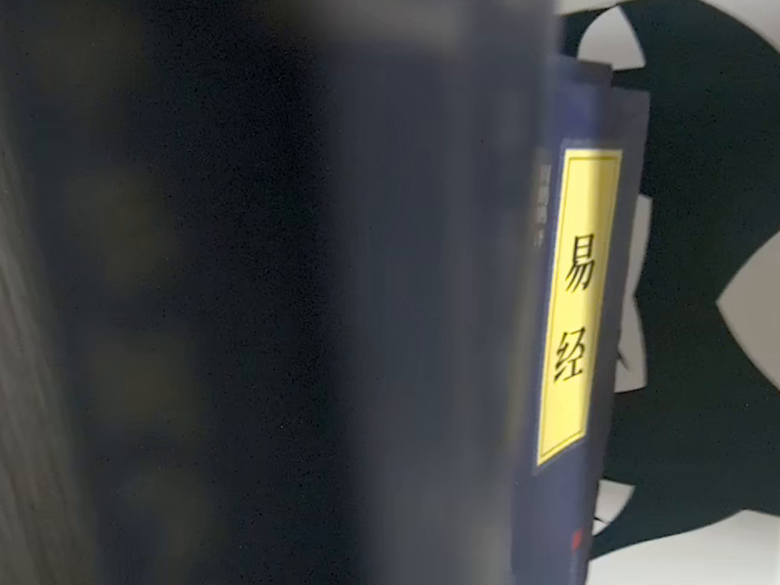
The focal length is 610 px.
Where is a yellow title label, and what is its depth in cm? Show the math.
Pixel: (590, 167)
Endpoints: (557, 453), (592, 149)
Apparent span = √((592 - 557)² + (453 - 149)²) = 306 px
Physical span ≈ 8.9 cm
Distance from the camera = focal length × physical span / apparent span = 610 × 8.9 / 306 = 17.7 cm
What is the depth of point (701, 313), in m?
0.342
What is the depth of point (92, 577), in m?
0.158
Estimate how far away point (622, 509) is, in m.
0.399
